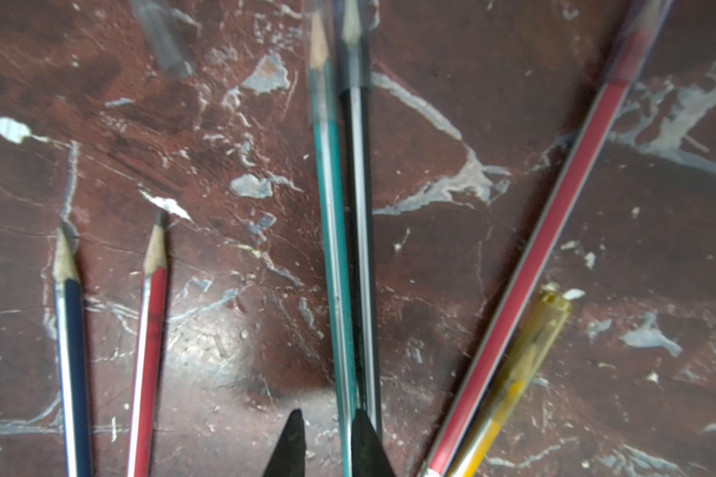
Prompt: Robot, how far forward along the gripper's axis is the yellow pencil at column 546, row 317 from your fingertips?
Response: 2.4 cm

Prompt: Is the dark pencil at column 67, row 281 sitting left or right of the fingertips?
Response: left

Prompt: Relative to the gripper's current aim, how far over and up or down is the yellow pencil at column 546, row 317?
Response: 7.6 cm to the right and 2.1 cm up

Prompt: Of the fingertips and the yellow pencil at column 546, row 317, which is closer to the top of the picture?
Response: the yellow pencil at column 546, row 317

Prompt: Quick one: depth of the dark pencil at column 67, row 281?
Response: 9.6 cm

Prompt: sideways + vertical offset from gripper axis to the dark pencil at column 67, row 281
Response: 8.2 cm to the left and 3.7 cm up

